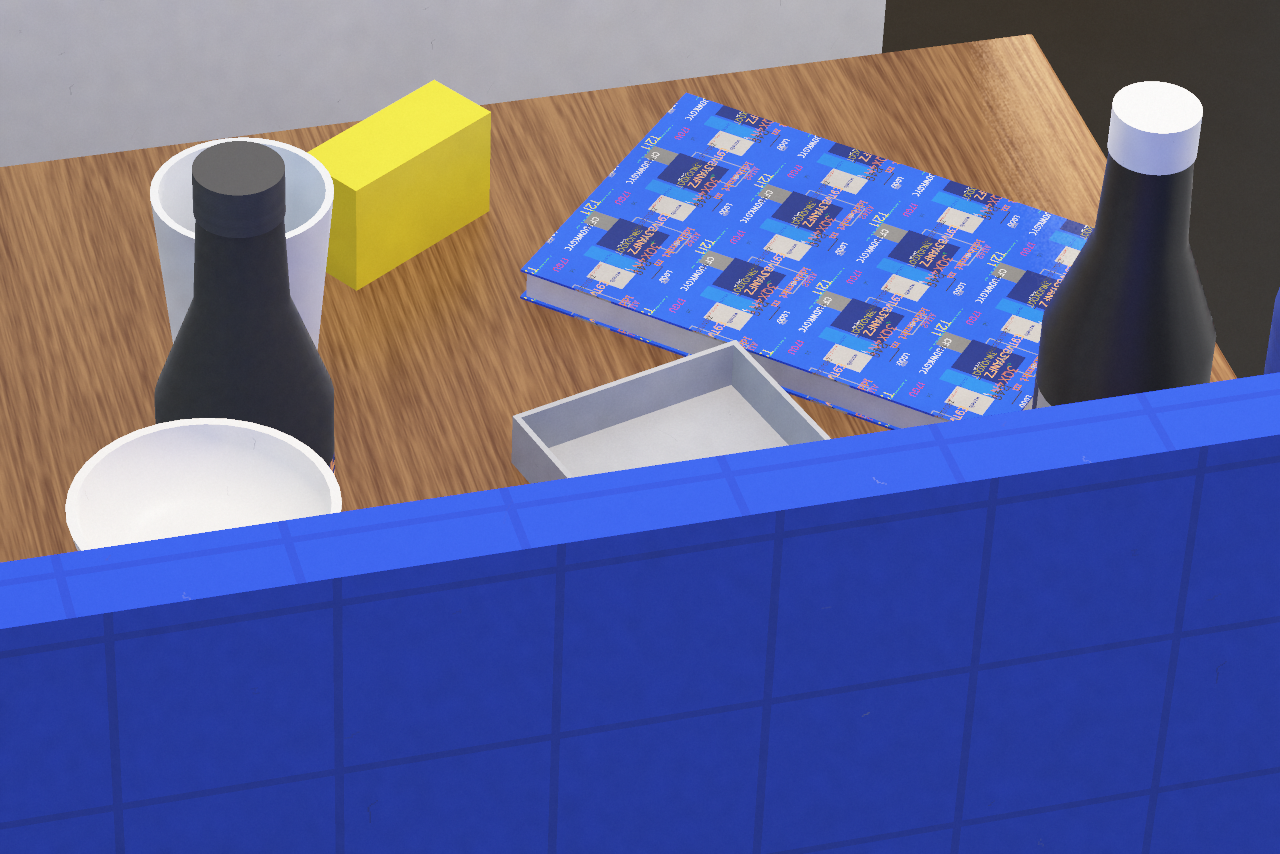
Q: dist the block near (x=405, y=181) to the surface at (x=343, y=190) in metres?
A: 0.03m.
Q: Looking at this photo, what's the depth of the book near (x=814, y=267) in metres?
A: 1.80m.
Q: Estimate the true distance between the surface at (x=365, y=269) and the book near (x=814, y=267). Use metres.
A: 0.18m.
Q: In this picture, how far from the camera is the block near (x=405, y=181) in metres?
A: 1.79m.
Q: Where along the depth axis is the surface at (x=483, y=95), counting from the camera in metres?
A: 2.16m.
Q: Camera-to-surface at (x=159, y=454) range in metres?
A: 1.37m.
